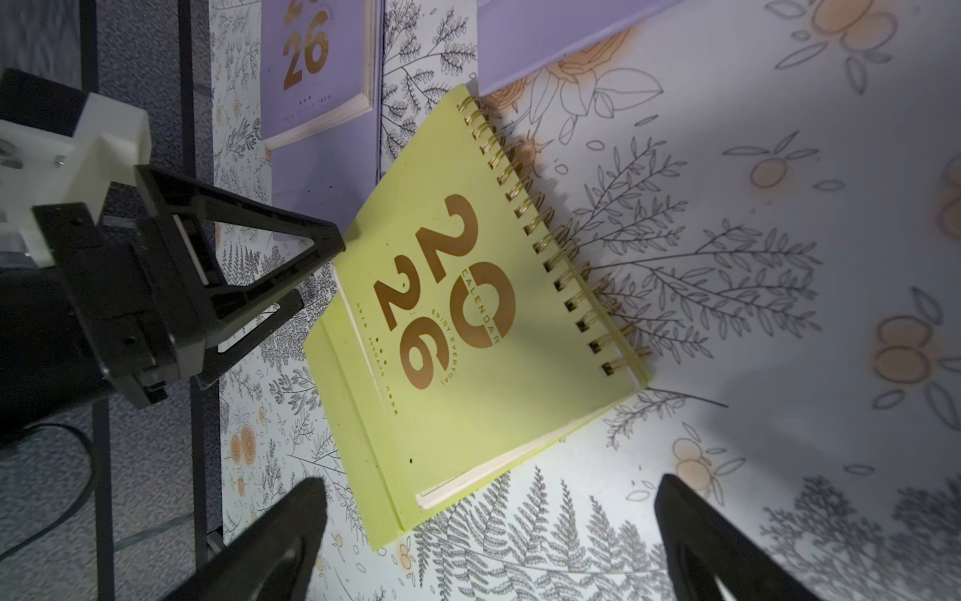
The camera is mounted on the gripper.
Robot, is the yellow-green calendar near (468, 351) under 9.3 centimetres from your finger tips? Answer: yes
